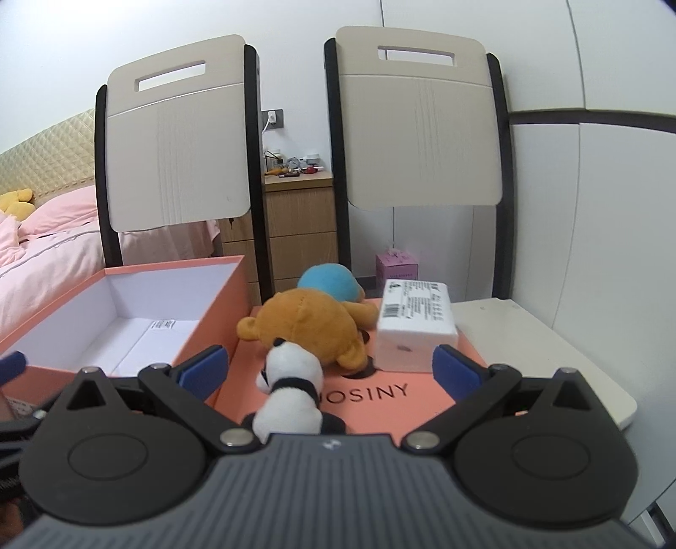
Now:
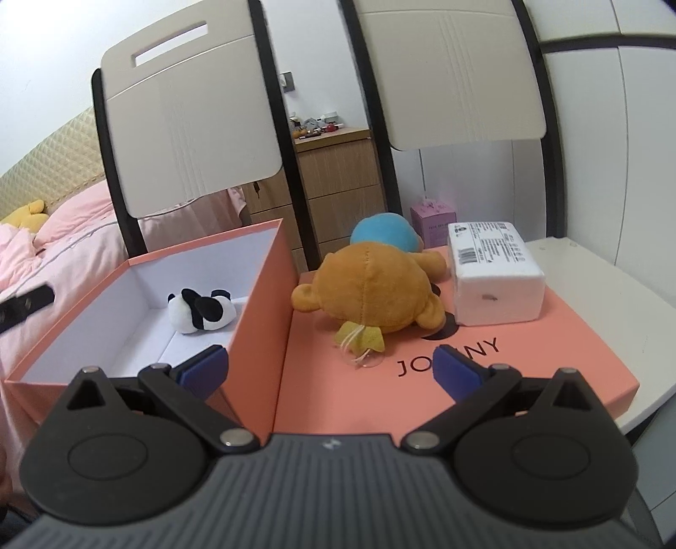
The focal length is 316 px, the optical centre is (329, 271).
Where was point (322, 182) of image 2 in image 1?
[292, 222]
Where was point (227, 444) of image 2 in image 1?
on the gripper
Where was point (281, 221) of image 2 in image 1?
[242, 257]
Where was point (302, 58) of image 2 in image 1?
[294, 99]
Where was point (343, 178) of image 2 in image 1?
[313, 220]
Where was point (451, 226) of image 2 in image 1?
[388, 282]
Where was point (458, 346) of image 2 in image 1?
[372, 386]
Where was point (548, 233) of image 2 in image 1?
[493, 294]
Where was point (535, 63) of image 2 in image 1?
[501, 133]
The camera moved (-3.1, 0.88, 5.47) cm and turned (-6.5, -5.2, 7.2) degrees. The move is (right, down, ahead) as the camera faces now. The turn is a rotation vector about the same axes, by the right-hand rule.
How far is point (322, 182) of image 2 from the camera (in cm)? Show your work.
In image 1: (292, 222)
Lens distortion: small
With the camera's turn undone = (292, 222) rotated by (6.5, 5.2, -7.2) degrees = (312, 188)
Disparity in x = 312 - 322 = -10 px
Pixels from centre = 312 - 329 = -17 px
Depth = (focal length * move right - pixels from centre * move ahead) / disparity = (316 * (-3.1) - (-17) * 5.47) / (-10) = (-979.6 - (-92.99)) / (-10) = -886.61 / (-10) = 88.7 cm
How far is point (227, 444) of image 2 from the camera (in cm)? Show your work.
In image 1: it moves with the camera, so can't triangulate
Estimated depth ≈ 5.4 cm
